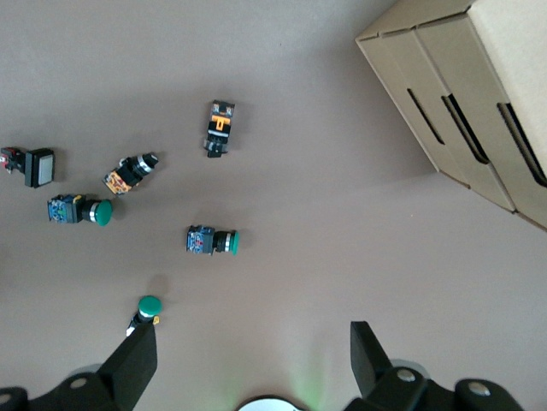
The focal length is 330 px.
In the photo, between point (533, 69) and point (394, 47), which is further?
point (394, 47)

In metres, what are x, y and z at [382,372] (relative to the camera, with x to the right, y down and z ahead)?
(0.036, 0.056, 0.112)

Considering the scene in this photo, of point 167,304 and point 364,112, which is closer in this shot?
point 364,112

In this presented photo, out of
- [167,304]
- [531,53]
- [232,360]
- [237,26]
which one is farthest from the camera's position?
[232,360]

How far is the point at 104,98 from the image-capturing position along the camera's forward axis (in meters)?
0.445

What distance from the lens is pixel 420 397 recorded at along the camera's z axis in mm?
95

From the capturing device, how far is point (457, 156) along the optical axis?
401mm

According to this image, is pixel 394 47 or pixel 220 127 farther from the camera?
pixel 220 127

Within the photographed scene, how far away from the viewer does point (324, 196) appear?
1.721 ft

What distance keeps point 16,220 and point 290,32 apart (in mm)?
489

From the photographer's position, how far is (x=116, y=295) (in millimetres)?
567

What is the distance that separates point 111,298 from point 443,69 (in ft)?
1.917

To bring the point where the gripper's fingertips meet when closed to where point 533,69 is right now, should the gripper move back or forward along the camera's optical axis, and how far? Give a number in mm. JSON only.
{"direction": "forward", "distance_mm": 61}

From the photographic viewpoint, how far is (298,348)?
0.645m

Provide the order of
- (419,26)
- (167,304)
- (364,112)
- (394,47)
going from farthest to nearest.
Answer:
(167,304)
(364,112)
(394,47)
(419,26)

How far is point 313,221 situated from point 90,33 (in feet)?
1.321

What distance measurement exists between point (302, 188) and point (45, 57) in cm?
38.7

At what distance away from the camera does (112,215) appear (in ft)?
1.672

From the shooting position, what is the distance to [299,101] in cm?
46.5

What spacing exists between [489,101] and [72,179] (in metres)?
0.521

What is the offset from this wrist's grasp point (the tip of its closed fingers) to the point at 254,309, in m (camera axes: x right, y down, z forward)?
(-0.028, 0.126, 0.437)

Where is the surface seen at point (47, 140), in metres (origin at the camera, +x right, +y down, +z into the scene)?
(-0.320, -0.093, 0.460)

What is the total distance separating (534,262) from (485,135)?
1.475 feet

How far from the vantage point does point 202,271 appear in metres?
0.561

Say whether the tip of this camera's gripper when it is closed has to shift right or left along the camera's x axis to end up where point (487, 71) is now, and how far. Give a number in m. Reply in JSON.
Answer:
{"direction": "right", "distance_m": 0.163}

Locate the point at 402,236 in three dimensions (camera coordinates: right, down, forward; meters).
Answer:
(0.218, 0.051, 0.565)

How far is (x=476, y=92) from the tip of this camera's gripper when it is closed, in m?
0.253
